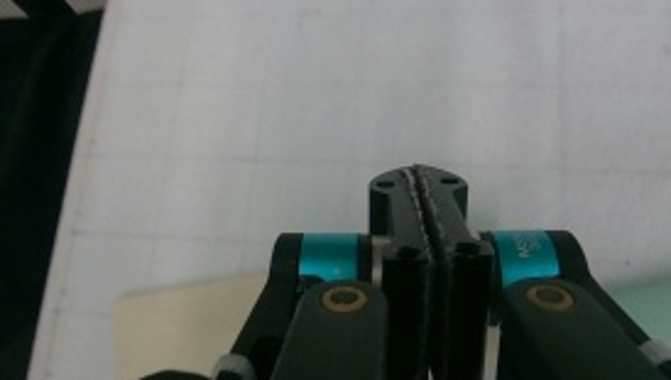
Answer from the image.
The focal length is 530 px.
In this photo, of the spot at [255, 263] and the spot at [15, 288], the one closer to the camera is the spot at [255, 263].
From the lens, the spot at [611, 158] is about 11.4 centimeters away.
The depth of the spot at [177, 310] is 12.3 centimeters.
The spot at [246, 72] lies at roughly 13.7 centimeters from the camera.
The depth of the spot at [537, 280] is 6.6 centimeters.
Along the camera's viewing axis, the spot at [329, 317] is 6.1 centimeters out.
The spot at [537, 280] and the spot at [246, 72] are 9.5 centimeters apart.
